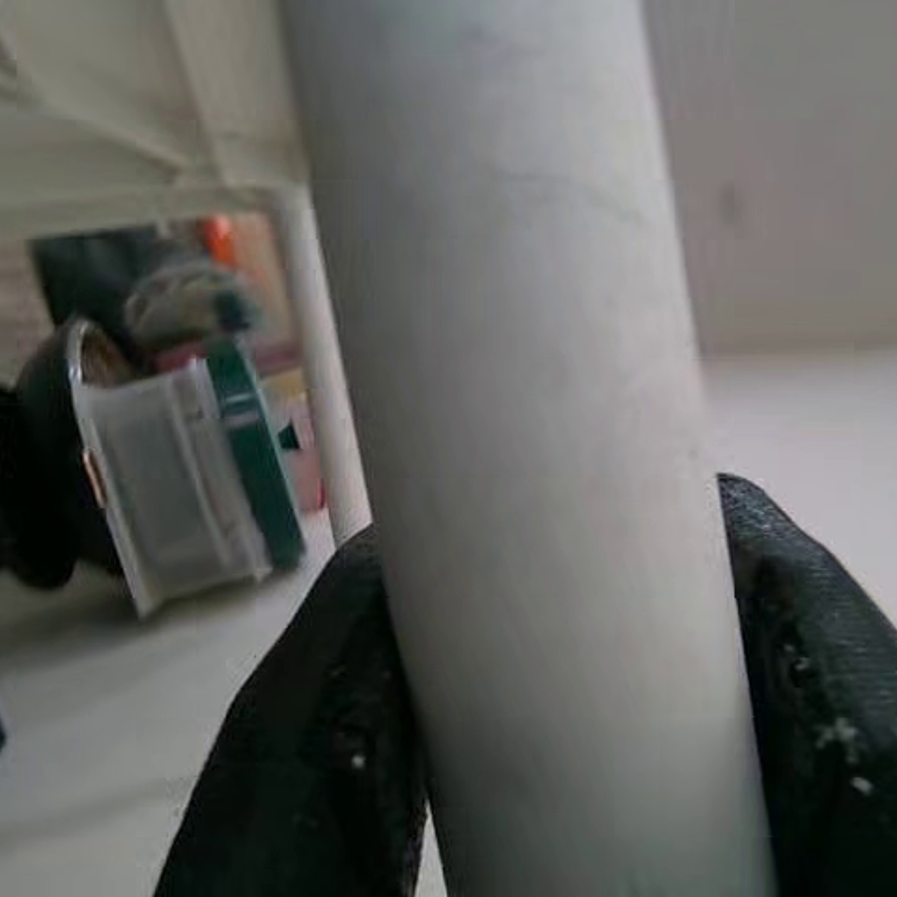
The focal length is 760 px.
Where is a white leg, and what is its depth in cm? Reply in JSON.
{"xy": [492, 185], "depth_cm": 5.7}
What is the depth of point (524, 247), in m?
0.06
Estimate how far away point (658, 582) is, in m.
0.06
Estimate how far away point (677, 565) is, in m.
0.06
